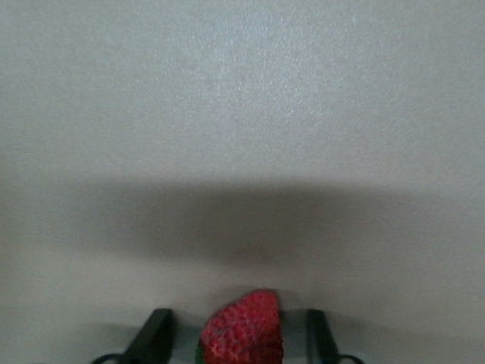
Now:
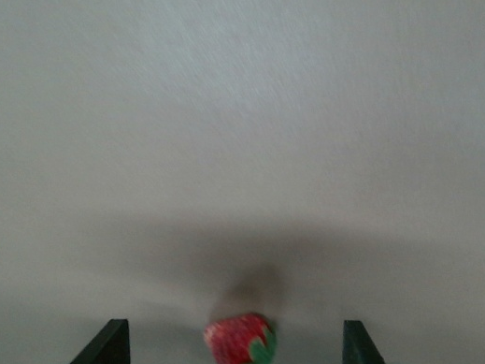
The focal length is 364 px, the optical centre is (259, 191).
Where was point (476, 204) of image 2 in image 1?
out of view
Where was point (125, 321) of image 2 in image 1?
on the gripper
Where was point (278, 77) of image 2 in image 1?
out of view
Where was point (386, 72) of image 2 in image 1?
out of view
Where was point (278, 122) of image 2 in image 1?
out of view
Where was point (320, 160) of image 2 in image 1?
out of view
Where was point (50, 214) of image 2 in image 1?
out of view
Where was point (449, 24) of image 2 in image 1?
out of view
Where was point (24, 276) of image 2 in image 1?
out of view
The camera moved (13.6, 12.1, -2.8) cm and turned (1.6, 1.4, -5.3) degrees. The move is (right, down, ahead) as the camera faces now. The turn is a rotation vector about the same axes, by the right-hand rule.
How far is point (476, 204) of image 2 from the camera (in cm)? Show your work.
Same point in image 1: out of view, so can't triangulate
Estimated depth ≈ 18.3 cm
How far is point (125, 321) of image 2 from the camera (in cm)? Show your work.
Same point in image 1: it moves with the camera, so can't triangulate
Estimated depth ≈ 14.7 cm
